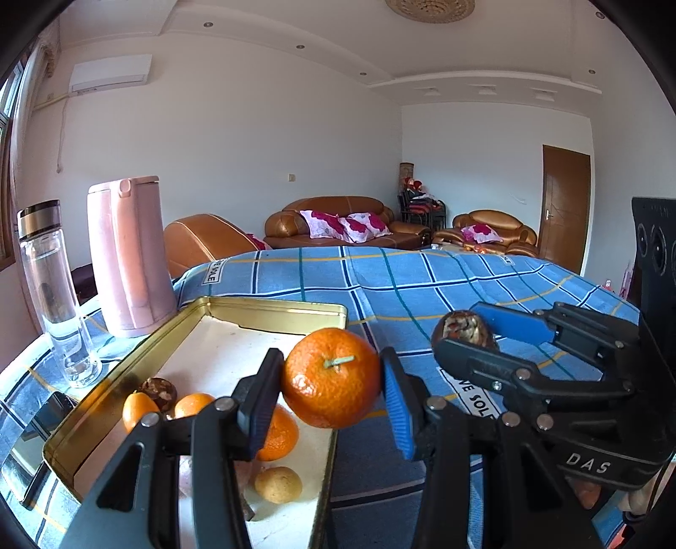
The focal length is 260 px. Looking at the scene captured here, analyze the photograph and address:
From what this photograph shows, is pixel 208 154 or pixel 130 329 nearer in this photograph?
pixel 130 329

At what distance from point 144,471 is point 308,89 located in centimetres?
355.0

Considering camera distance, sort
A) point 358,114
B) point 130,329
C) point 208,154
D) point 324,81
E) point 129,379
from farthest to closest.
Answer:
point 358,114 → point 324,81 → point 208,154 → point 130,329 → point 129,379

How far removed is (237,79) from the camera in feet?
6.211

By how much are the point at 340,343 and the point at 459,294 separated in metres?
0.389

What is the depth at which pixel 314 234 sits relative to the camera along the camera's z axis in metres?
2.474

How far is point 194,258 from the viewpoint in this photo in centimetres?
122.3

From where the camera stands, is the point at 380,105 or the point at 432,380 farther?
the point at 380,105

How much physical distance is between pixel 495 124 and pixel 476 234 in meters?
2.078

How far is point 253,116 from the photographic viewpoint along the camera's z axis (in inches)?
86.82

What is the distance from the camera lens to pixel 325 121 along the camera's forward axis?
2.859 m

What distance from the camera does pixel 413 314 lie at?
37.0 centimetres

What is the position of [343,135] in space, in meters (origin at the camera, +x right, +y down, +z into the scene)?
(0.175, -2.122, 3.131)

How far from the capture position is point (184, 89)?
5.171 feet

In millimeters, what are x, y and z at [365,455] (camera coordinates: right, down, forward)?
(26, 125, 165)

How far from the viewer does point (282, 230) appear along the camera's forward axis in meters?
2.542

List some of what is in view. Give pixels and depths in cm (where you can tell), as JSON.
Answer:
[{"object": "dark brown fruit", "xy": [161, 392], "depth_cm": 17.8}, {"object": "small tan fruit", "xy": [278, 484], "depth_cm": 11.5}, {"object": "orange mandarin", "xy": [331, 377], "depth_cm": 9.5}, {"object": "gold tin tray", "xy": [270, 310], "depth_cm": 30.9}, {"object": "pink kettle", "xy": [129, 257], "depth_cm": 23.0}, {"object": "clear glass bottle", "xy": [54, 292]}]

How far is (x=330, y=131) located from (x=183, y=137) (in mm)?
1903
